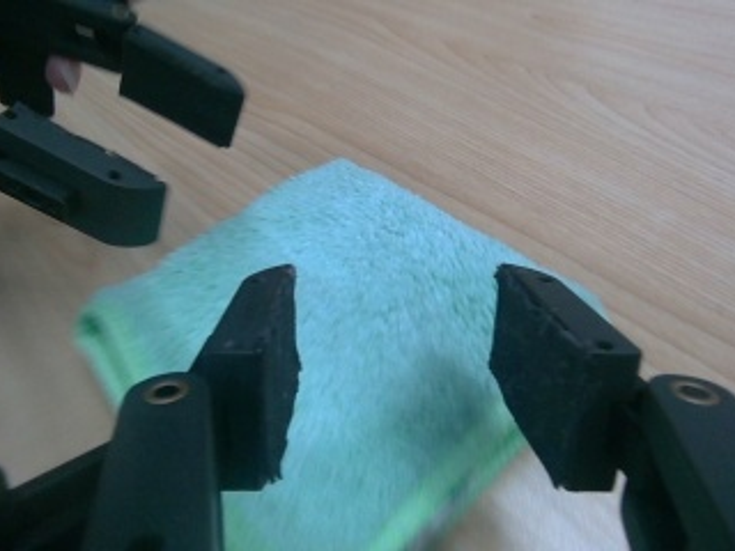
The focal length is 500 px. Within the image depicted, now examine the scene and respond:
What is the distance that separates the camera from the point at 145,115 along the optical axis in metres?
0.303

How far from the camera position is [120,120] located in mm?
303

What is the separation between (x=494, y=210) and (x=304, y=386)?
0.376 feet

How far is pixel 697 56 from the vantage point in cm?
25.7

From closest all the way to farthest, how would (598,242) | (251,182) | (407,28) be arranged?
1. (598,242)
2. (251,182)
3. (407,28)

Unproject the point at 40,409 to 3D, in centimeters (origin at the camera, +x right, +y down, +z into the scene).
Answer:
(-11.8, 4.8, 17.5)

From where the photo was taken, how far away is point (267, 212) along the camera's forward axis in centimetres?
18.3

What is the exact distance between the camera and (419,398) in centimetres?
12.9

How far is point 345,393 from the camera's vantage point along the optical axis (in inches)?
5.41

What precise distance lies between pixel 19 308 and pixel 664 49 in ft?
1.114

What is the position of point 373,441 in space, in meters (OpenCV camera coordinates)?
(0.001, 0.043, 0.129)

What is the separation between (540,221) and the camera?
7.83 inches

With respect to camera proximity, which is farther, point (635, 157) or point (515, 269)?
point (635, 157)

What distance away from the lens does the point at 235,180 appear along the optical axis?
24.6 cm

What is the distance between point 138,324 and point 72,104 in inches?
9.98

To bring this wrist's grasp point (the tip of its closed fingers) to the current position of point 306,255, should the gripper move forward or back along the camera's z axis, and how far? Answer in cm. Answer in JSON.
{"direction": "forward", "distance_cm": 5.5}

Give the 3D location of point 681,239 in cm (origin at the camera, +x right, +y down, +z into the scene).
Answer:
(11.4, -1.3, 18.4)

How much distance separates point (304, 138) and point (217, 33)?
0.172 m

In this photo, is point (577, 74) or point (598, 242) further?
point (577, 74)

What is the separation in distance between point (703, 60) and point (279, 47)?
9.75 inches

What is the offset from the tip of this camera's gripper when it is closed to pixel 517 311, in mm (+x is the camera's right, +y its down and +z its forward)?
(21, 0, -23)

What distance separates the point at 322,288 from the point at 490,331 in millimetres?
55

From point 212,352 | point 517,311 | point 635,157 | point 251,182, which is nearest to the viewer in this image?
point 212,352

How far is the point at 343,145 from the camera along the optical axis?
0.823 ft

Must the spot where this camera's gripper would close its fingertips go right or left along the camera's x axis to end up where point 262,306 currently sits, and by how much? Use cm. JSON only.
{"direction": "left", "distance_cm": 2.3}

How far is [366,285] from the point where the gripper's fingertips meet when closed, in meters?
0.042

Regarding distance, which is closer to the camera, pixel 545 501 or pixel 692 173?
pixel 545 501
